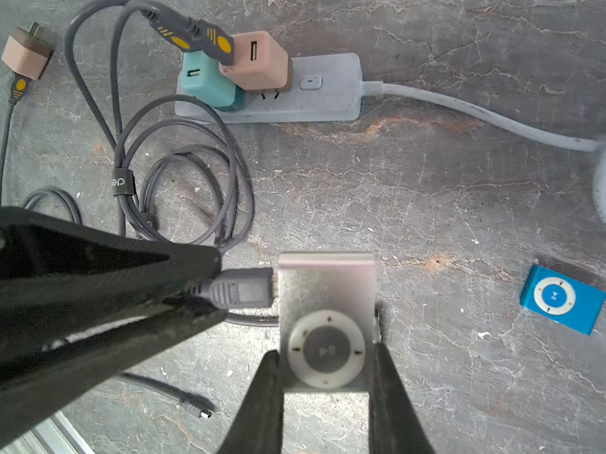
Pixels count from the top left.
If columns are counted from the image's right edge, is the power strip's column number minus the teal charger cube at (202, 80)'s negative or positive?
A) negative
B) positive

A) negative

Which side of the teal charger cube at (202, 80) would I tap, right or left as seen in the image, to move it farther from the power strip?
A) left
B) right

B) right

